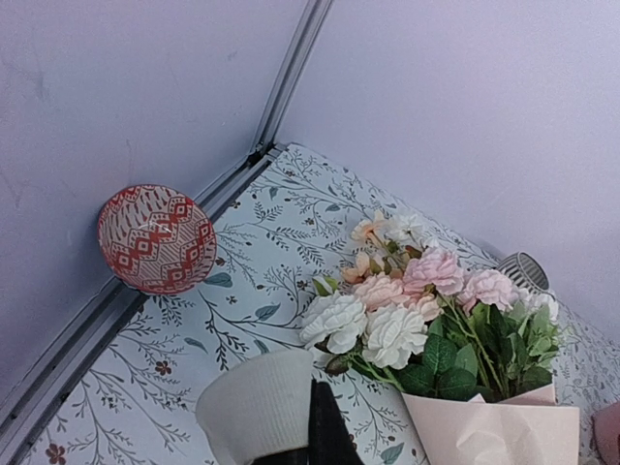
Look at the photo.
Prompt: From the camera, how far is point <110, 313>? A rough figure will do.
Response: approx. 0.30 metres

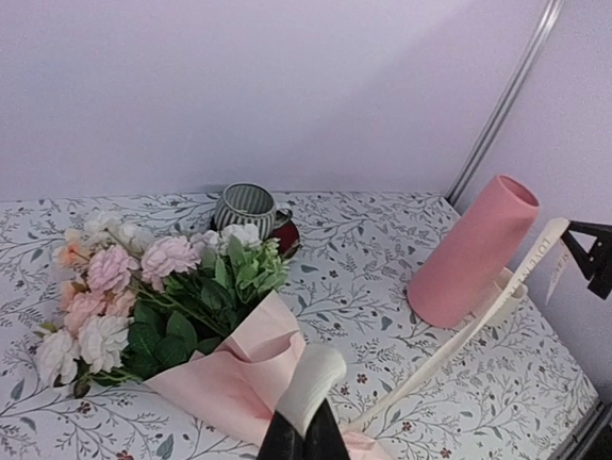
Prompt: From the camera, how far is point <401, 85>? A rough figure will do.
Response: approx. 0.69 metres

